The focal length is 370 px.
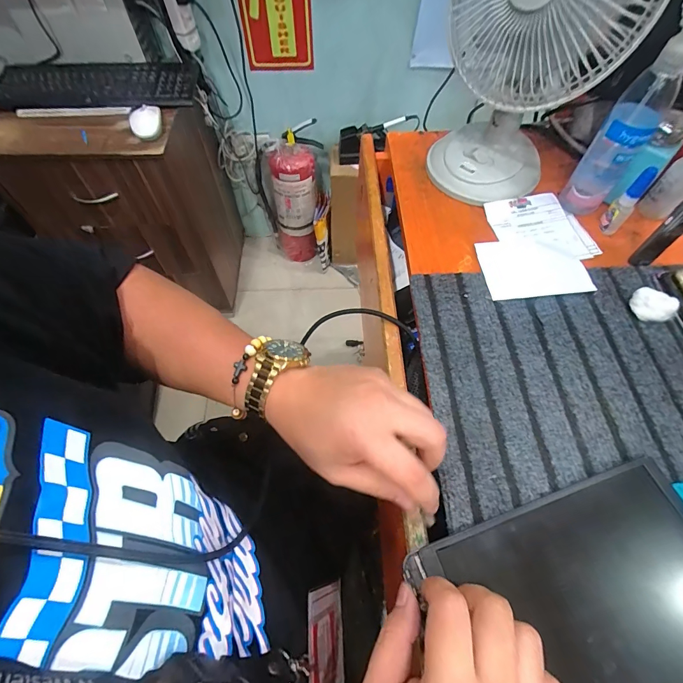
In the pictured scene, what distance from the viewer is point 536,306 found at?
40.6 centimetres

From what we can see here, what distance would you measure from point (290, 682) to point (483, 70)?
693 millimetres

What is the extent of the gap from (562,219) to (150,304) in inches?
19.54

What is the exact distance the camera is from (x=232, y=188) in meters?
1.318

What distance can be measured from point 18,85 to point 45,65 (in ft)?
0.255

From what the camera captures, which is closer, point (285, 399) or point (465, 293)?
point (285, 399)

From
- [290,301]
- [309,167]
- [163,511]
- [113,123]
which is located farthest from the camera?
[290,301]

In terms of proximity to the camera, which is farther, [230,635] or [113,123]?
[113,123]

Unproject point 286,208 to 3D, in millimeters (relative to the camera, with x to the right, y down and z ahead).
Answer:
(-185, -449, 1232)

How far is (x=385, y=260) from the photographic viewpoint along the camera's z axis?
1.471ft

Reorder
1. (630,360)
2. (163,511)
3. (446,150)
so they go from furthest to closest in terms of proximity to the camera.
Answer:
(446,150)
(630,360)
(163,511)

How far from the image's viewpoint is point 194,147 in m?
0.965

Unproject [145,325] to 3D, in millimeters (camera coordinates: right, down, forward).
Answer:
(-174, -14, 325)

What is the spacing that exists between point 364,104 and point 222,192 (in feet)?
1.766

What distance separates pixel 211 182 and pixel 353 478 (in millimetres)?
1118

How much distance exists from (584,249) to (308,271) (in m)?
1.092

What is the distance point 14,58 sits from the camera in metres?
0.869

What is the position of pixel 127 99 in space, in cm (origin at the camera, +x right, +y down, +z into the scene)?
(-48.5, -54.9, 83.1)

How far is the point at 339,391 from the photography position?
277 mm

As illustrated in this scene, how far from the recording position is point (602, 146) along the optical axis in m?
0.425

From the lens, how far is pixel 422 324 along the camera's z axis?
396mm

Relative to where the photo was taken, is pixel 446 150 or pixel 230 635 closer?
pixel 230 635

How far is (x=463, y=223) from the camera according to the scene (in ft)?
1.578
